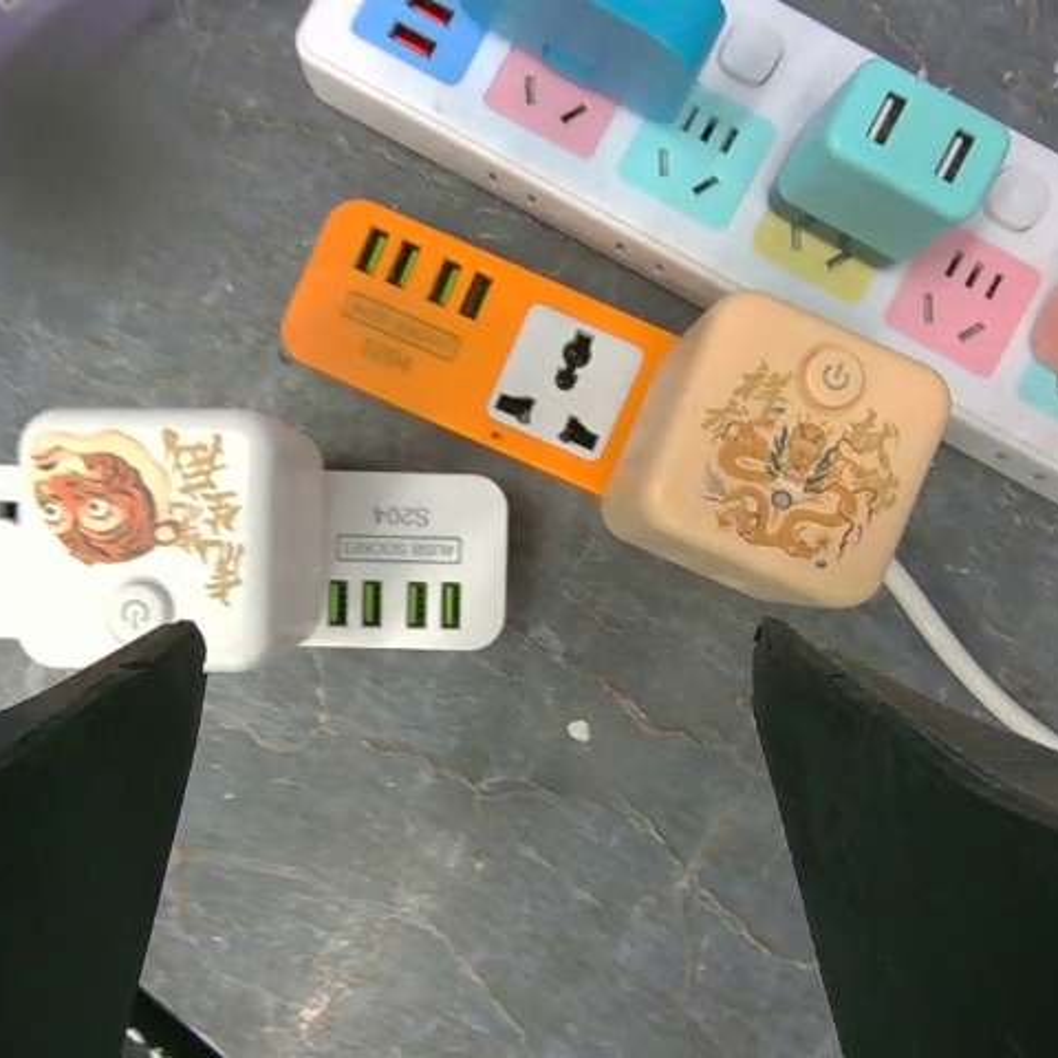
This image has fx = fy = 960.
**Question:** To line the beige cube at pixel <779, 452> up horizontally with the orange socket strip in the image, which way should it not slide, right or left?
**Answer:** right

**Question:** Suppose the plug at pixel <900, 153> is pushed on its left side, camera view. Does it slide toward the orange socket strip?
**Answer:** no

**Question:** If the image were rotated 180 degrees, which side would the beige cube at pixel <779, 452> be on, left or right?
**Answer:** left

